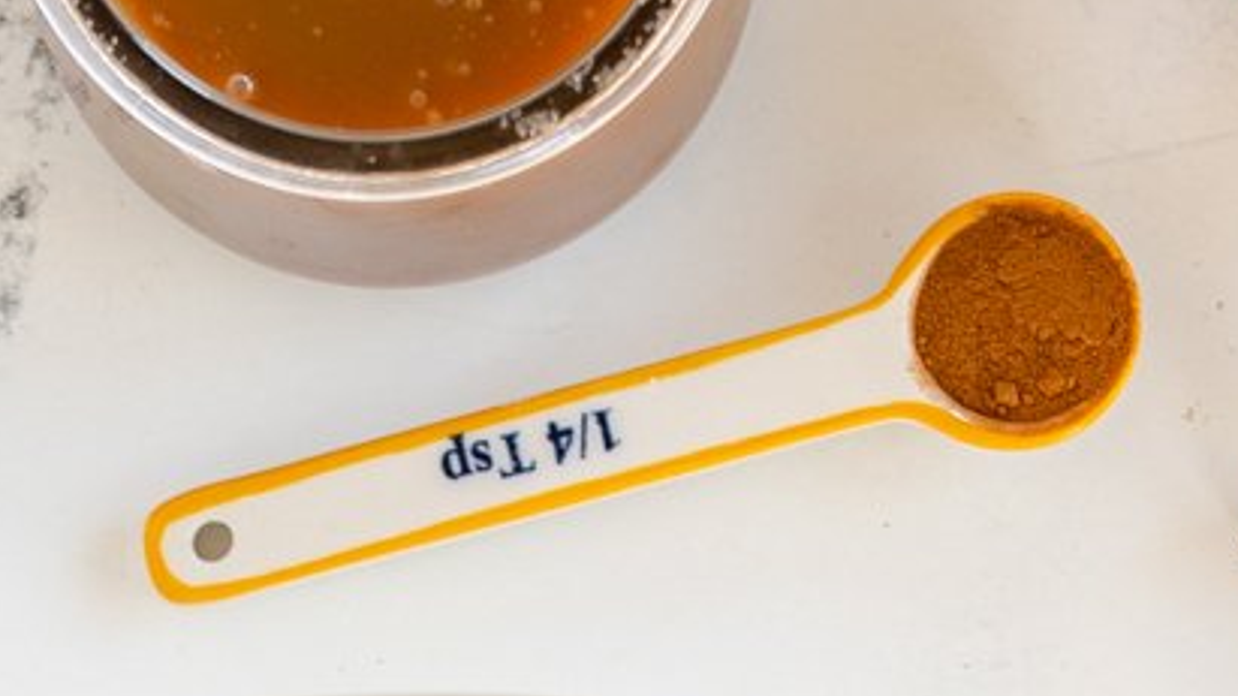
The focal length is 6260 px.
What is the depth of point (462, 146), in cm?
58.3
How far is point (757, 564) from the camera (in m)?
0.621
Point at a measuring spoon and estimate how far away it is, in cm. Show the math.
Location: (634, 423)
Endpoints: (158, 564), (1134, 281)
Size in the image = √((1134 − 158)² + (564 − 281)²) = 1016 px
Actual size ≈ 10.0 cm
Depth = focal length × actual size ÷ size in the image = 6260 × 10.0 ÷ 1016 = 61.6 cm
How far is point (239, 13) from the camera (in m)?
0.605
